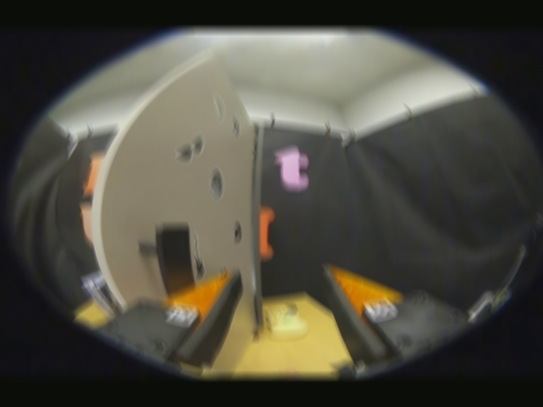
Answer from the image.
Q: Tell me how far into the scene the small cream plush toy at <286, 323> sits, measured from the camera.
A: About 56.1 centimetres
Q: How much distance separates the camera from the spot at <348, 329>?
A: About 7.7 centimetres
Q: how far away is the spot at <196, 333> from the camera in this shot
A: About 6.6 centimetres
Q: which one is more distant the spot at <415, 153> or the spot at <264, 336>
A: The spot at <415, 153>
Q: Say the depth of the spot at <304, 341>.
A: About 46.6 centimetres
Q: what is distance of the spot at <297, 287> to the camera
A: About 91.5 centimetres
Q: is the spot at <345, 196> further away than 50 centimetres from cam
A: Yes
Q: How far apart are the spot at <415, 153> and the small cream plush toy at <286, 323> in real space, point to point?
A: About 113.4 centimetres
